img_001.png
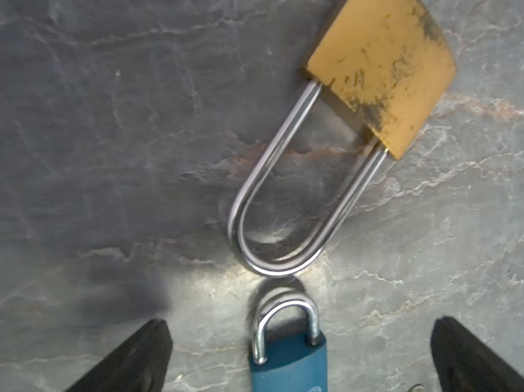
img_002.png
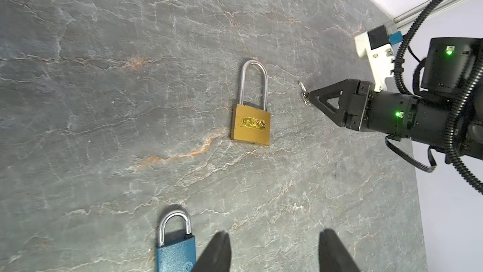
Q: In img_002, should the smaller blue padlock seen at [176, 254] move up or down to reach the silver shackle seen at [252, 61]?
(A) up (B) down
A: (A) up
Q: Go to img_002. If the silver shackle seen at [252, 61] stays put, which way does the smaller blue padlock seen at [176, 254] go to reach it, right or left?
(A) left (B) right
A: (B) right
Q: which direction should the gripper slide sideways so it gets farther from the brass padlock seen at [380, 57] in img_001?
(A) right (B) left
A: (B) left
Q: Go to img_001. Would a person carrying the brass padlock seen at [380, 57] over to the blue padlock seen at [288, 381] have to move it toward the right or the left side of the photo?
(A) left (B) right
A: (A) left
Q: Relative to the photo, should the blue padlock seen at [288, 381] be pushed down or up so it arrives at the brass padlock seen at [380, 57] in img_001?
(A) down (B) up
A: (B) up
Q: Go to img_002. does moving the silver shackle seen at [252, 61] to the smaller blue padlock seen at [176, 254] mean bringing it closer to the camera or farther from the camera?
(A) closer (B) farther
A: (A) closer
